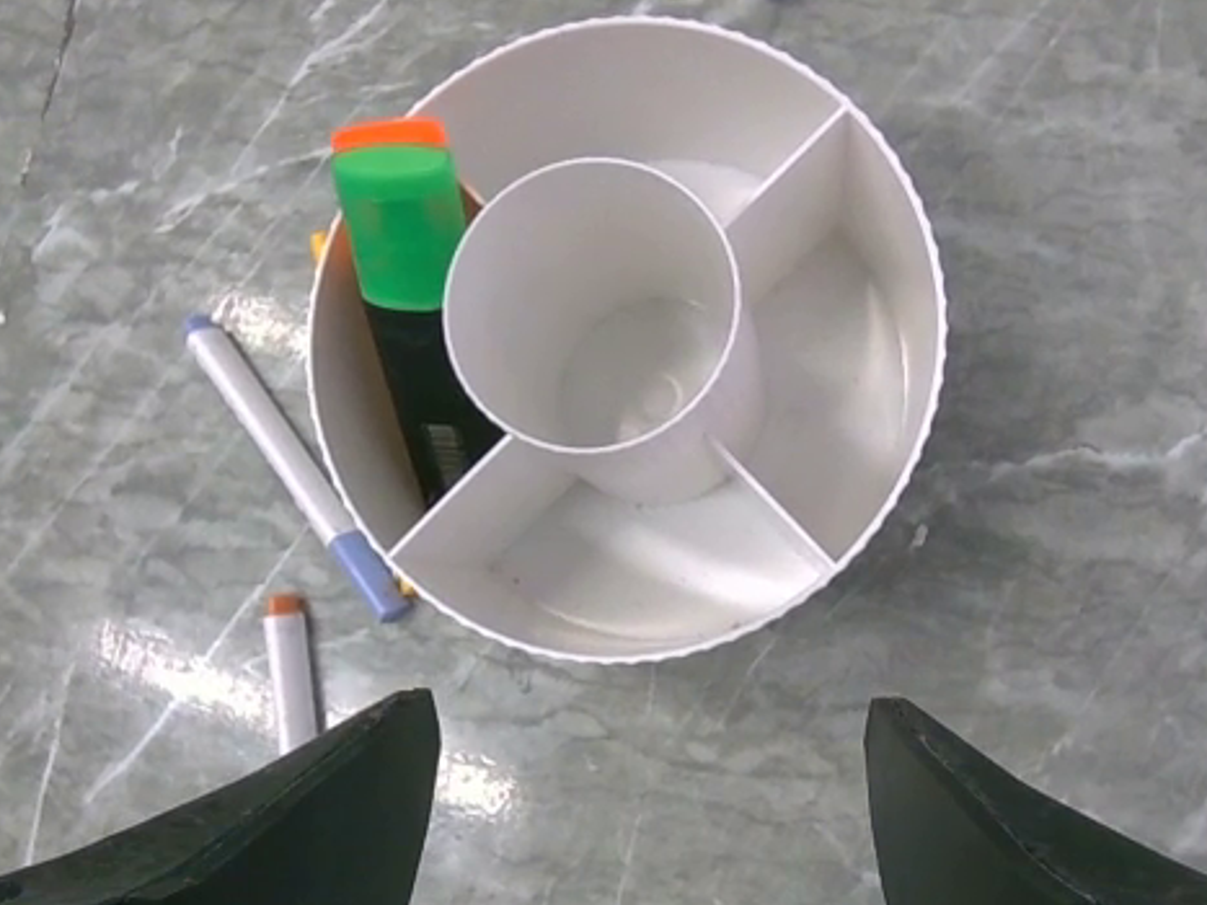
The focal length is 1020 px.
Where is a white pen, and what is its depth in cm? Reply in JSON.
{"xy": [210, 345], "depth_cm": 33.6}
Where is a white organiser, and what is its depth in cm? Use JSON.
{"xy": [693, 319], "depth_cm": 29.9}
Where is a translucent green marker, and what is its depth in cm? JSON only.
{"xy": [394, 169], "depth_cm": 21.2}
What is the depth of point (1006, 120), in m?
0.31
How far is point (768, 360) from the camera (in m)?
0.31
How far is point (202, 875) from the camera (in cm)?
8.1
